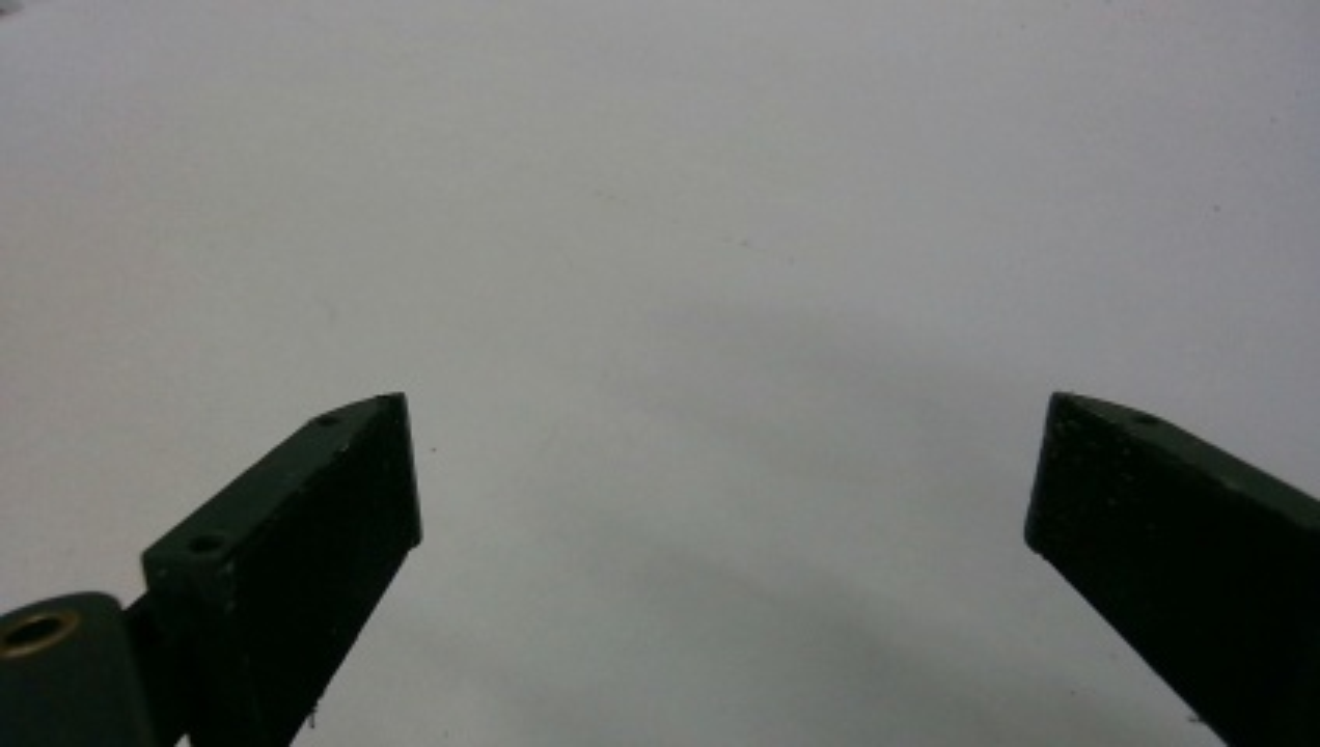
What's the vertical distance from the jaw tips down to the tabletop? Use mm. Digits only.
36
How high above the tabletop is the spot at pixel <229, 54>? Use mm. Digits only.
0
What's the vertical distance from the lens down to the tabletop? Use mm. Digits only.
128
